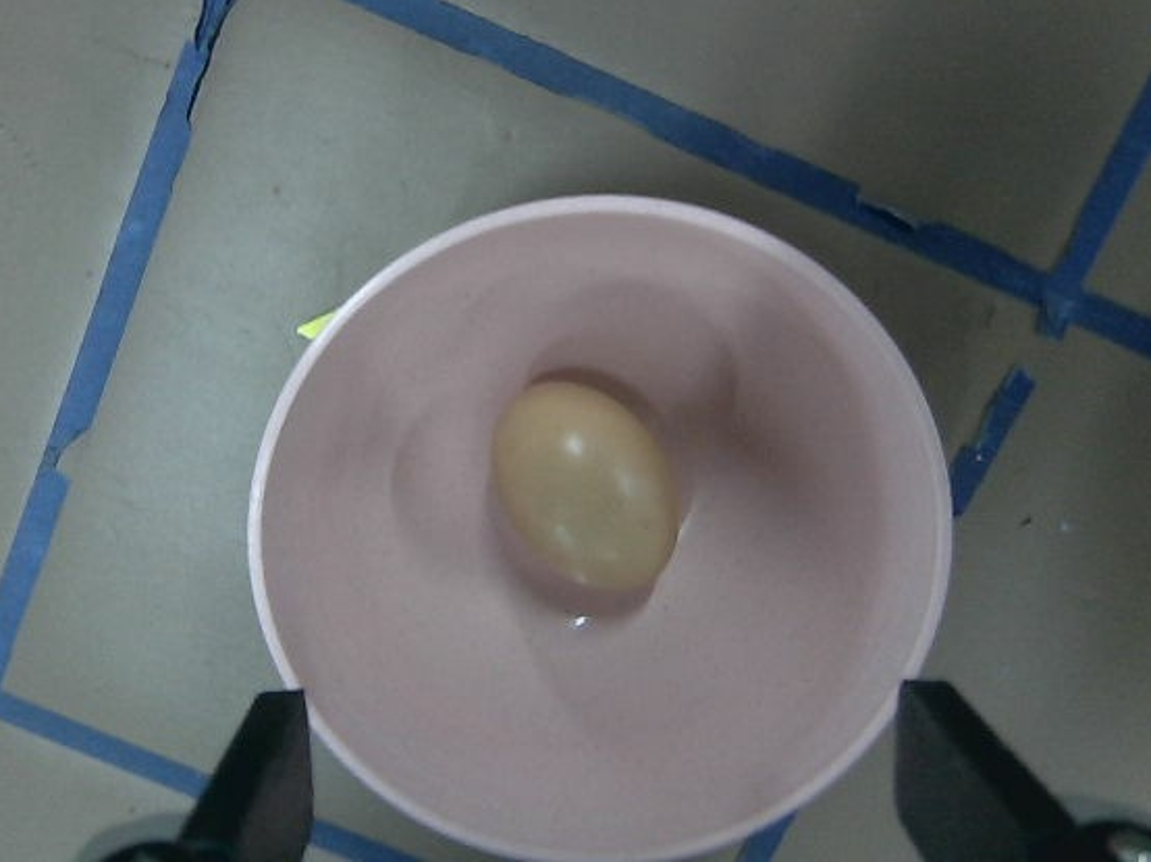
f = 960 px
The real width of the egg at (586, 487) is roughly 0.054 metres.
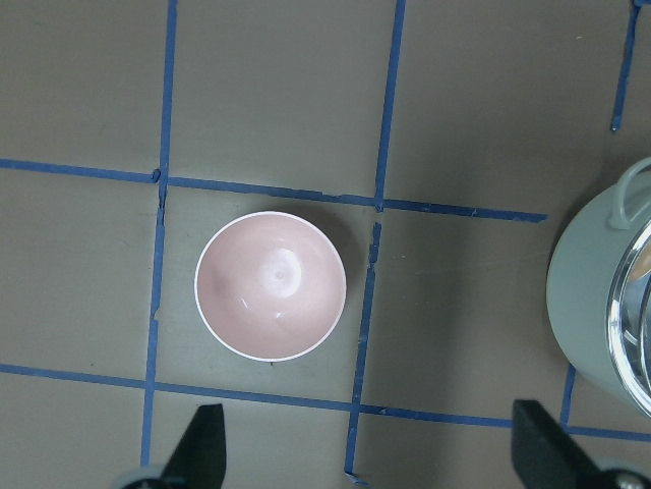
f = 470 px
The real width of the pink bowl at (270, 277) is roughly 0.148 metres.
